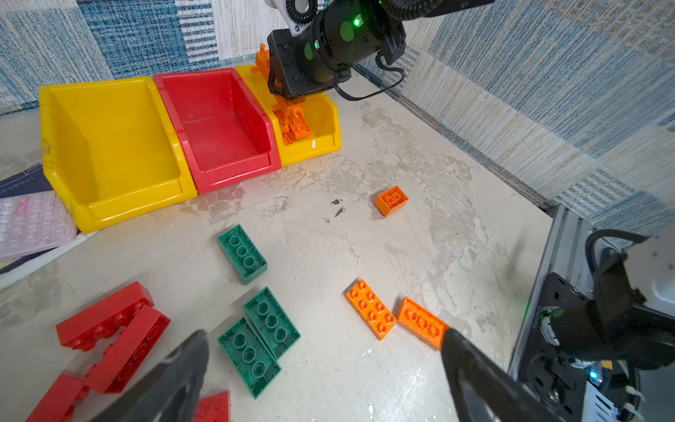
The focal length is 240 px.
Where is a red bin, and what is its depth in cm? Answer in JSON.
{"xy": [219, 124], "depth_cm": 42.5}
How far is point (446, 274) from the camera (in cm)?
36.1
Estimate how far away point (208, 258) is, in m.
0.297
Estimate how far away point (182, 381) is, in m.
0.073
